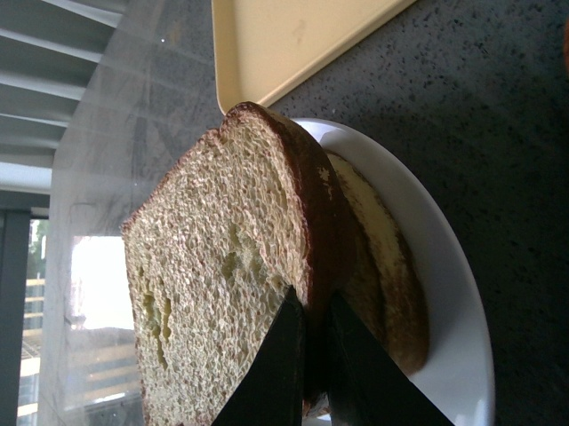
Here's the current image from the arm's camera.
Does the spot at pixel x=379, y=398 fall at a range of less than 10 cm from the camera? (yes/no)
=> yes
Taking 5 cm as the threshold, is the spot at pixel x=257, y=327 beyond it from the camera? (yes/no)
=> yes
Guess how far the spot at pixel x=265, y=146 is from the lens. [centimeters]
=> 10.7 cm
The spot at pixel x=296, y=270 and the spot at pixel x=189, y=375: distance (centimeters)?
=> 8.3 cm
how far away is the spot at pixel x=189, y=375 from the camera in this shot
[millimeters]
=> 141 mm
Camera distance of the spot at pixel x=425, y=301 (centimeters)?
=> 11.3 cm
